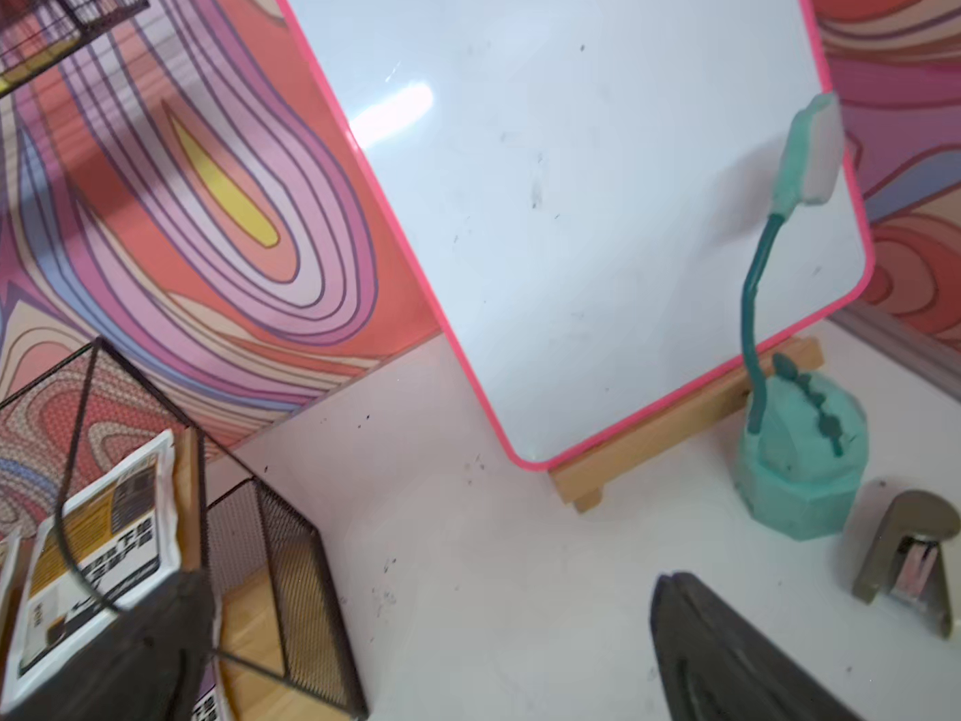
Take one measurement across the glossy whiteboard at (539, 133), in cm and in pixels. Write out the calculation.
Real span ≈ 28.7 cm
Edge pixels: (389, 211), (799, 1)
Apparent span = √((799 - 389)² + (211 - 1)²) = 461 px
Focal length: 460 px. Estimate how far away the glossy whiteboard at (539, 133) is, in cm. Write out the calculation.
Depth = focal length × real span / apparent span = 460 × 28.7 / 461 = 28.6 cm
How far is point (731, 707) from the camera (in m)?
0.07
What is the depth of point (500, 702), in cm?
29.5
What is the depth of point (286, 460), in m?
0.52
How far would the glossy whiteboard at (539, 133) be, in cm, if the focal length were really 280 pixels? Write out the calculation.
Depth = focal length × real span / apparent span = 280 × 28.7 / 461 = 17.4 cm
